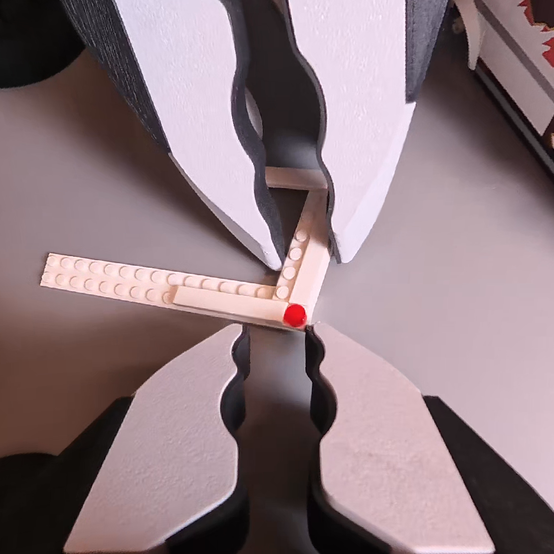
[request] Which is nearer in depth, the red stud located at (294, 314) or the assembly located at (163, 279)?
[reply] red stud
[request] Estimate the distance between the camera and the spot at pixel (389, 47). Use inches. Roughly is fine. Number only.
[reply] 4
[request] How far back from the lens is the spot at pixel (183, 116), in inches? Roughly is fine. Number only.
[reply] 5
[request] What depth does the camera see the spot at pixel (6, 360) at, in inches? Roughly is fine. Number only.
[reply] 7
